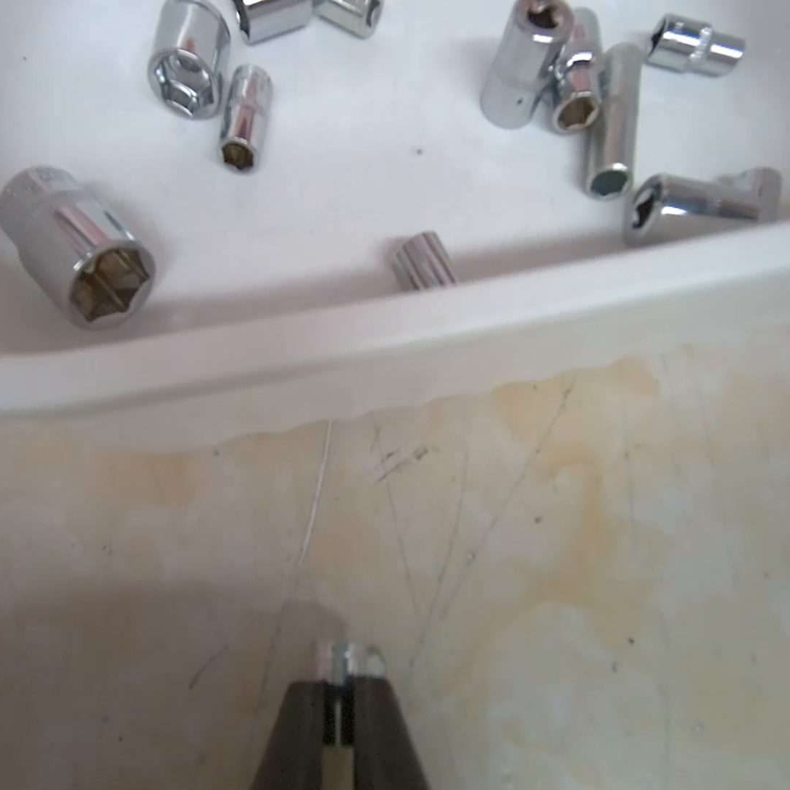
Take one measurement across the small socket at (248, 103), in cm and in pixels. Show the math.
True size ≈ 2.9 cm
Edge pixels: (237, 171), (255, 66)
Size in pixels = √((255 − 237)² + (171 − 66)²) = 107 px
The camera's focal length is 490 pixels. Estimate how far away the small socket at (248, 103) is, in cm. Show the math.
Distance from the camera = focal length × true size / size in pixels = 490 × 2.9 / 107 = 13.3 cm
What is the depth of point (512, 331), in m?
0.06
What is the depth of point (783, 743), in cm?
10.8
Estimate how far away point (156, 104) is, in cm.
14.3
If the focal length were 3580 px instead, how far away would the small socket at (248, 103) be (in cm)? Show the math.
Distance from the camera = focal length × true size / size in pixels = 3580 × 2.9 / 107 = 97.0 cm
